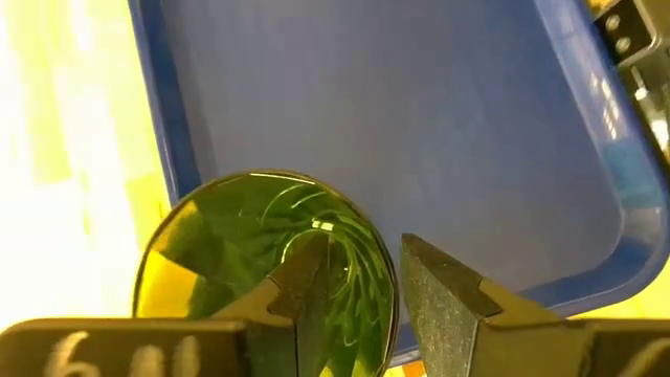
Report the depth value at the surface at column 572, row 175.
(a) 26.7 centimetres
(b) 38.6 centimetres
(a) 26.7 centimetres

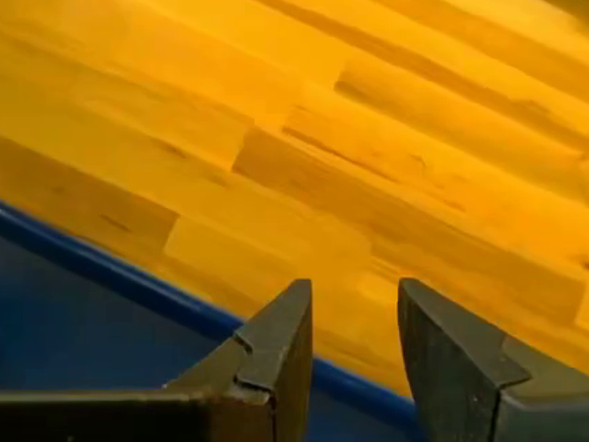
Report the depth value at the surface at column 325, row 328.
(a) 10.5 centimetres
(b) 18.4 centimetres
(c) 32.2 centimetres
(c) 32.2 centimetres

